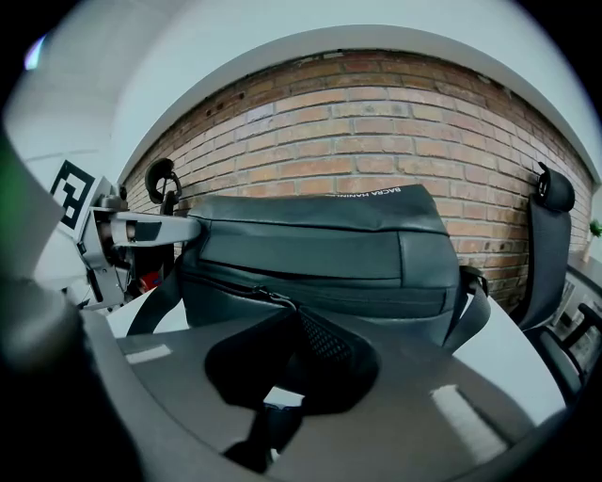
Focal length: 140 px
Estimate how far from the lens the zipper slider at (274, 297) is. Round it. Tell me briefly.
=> I'd say 5 inches.
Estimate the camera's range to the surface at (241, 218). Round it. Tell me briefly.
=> The depth is 6 inches.
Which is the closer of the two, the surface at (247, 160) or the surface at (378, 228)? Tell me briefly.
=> The closer one is the surface at (378, 228).
